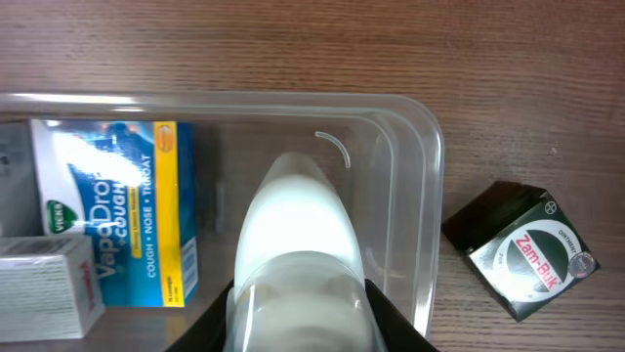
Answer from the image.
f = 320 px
Please compute the straight-line distance between the small white box near x=51, y=296 and the dark green box near x=513, y=233. Approximately 0.259 m.
gripper aperture needed for the dark green box near x=513, y=233? Approximately 0.062 m.
Which would the camera see as farther away: the small white box near x=51, y=296 or the dark green box near x=513, y=233? The dark green box.
